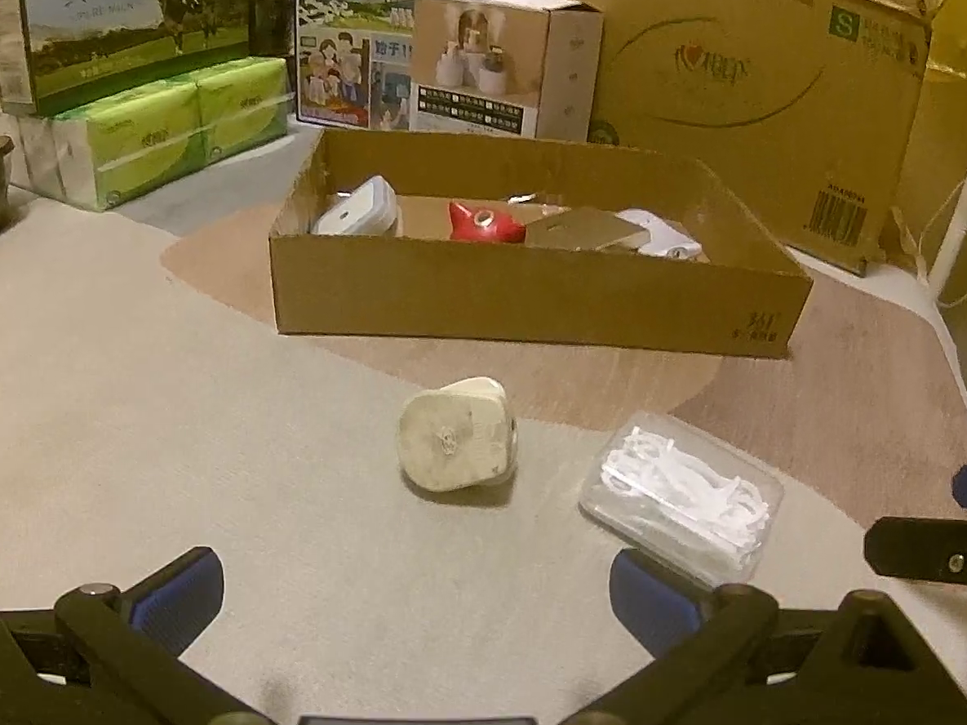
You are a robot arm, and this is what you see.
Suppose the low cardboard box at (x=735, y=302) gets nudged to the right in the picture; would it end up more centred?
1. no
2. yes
1

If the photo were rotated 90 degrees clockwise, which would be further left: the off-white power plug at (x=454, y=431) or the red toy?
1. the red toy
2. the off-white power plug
2

